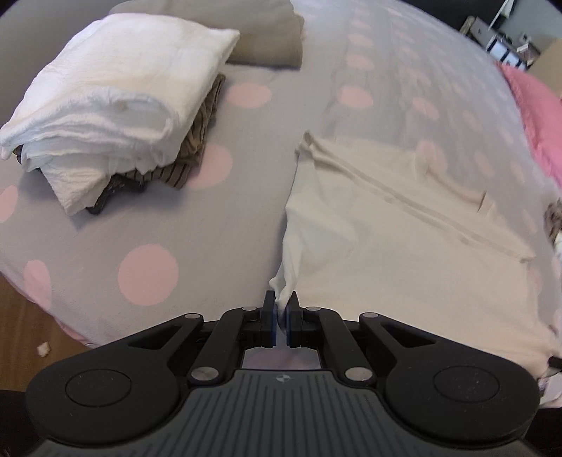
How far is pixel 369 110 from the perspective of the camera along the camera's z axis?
0.401 meters

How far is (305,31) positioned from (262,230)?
1.686 ft

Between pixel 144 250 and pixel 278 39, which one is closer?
pixel 144 250

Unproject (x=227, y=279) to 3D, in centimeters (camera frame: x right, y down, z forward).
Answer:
(-5.7, 5.1, 27.3)

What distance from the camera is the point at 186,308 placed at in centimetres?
25.5

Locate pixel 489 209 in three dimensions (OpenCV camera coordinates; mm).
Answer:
(402, -43, 381)

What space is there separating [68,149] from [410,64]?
0.744 meters

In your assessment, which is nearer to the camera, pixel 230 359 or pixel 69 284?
pixel 230 359

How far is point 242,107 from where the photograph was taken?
35.3 cm

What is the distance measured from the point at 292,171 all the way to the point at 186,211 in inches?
5.55

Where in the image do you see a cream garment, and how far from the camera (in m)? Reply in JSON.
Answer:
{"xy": [403, 239], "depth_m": 0.301}

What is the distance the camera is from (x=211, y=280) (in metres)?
0.269

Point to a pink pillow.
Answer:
[537, 112]

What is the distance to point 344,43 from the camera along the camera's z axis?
0.489m

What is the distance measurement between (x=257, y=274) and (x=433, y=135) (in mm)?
420

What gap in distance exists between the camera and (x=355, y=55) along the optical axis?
0.472 m

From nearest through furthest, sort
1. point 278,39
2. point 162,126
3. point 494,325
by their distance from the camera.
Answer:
point 162,126 → point 494,325 → point 278,39

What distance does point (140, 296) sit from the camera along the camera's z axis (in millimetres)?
250

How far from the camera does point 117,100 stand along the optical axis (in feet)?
0.549
